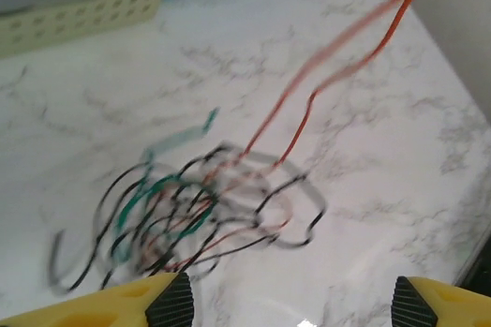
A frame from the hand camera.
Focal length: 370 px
Which sideways move, left or right, lines the gripper up with the pale green basket @ (36,27)? Answer in JSON. Answer: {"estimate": "left"}
Would the fingertips overshoot the level of the pale green basket @ (36,27) were the gripper moved 100mm forward along its axis? Answer in JSON. Answer: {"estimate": false}
